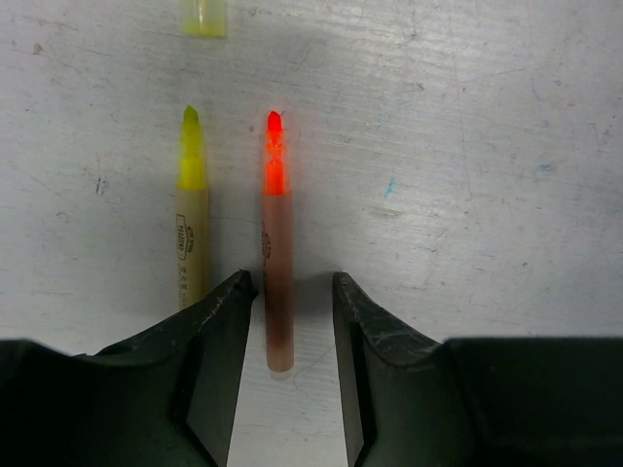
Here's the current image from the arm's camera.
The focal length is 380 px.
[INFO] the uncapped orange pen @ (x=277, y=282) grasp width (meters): 0.01
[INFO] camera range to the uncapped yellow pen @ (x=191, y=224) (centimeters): 14
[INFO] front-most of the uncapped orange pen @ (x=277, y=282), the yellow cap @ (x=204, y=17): yellow cap
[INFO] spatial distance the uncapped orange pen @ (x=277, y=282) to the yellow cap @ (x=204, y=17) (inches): 4
